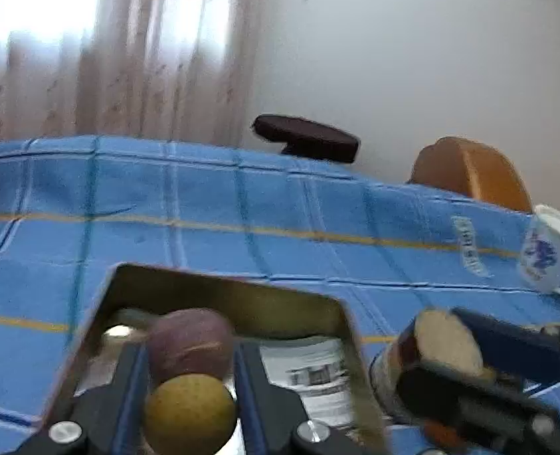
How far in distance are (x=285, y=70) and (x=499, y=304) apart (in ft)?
7.93

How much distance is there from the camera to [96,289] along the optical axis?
0.27 metres

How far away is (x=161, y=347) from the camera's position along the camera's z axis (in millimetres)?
185

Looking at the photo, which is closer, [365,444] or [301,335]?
[365,444]

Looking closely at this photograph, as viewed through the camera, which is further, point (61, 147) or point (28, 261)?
point (61, 147)

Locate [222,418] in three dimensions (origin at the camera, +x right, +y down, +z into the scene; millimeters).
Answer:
(-14, 51, 100)

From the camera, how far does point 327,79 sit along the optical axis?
2530 millimetres

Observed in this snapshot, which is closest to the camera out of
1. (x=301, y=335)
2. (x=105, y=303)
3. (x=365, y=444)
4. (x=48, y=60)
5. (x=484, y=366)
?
(x=484, y=366)

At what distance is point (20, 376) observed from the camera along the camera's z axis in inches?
7.03

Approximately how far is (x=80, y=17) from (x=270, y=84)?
163.4 cm

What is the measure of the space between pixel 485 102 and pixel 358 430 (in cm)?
268.5

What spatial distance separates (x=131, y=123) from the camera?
1455 millimetres

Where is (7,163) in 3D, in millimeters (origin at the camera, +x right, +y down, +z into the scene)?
(-286, -74, 359)

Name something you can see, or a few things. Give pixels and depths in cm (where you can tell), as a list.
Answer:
- yellow-green fruit [190, 417]: 9.6 cm
- tin [95, 331]
- purple fruit [192, 341]: 18.8 cm
- blue cloth [202, 211]: 40.8 cm

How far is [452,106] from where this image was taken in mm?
2405

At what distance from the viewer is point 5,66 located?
2.842 feet

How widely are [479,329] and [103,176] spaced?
1.201ft

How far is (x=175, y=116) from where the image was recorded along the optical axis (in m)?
1.86
